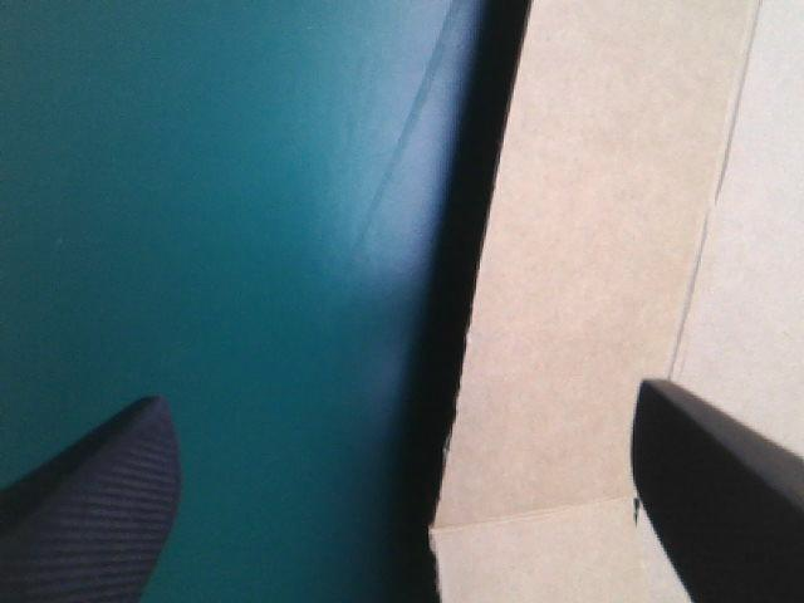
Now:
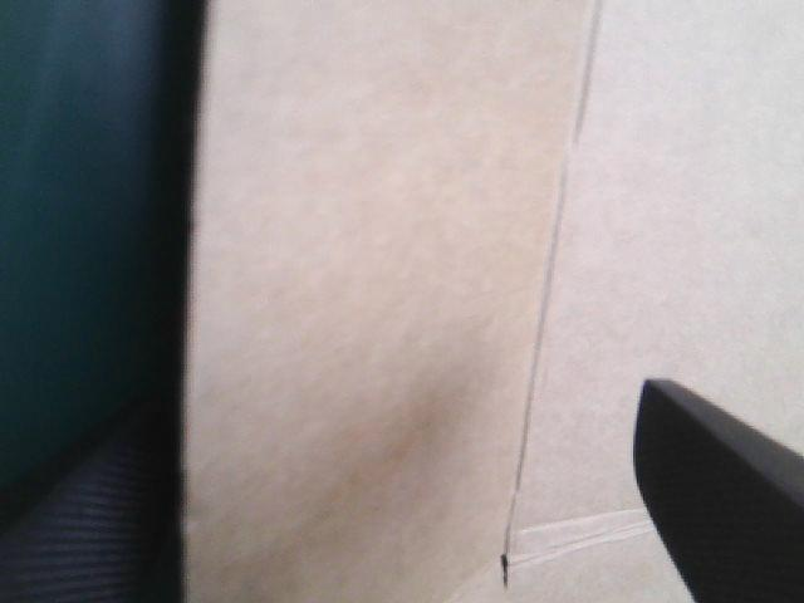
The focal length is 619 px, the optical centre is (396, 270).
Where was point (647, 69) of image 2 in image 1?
[774, 156]
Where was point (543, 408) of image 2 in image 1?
hidden
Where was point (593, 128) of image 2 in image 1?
[730, 191]
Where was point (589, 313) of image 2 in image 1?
[721, 325]
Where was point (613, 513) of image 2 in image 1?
hidden
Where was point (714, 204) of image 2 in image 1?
out of view
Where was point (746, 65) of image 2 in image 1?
out of view
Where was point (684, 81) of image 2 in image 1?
out of view
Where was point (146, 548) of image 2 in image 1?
on the gripper
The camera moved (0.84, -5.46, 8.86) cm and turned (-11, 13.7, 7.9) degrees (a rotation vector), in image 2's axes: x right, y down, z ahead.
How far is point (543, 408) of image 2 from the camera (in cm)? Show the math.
Match in image 1: hidden, so can't triangulate
Depth by eye ≈ 18.4 cm
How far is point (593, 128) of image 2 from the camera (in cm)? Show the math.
Match in image 1: (730, 191)
Lens distortion: small
Without the rotation = (730, 191) rotated by (11, -13.7, -7.9) degrees = (548, 44)
Shift in y = 44 - 128 = -84 px
Pixels from centre = 44 - 270 = -226 px
Depth = (focal length * move down - pixels from centre * move ahead) / shift = (619 * (-5.46) - (-226) * 8.86) / (-84) = (-3379.74 - (-2002.36)) / (-84) = -1377.38 / (-84) = 16.4 cm
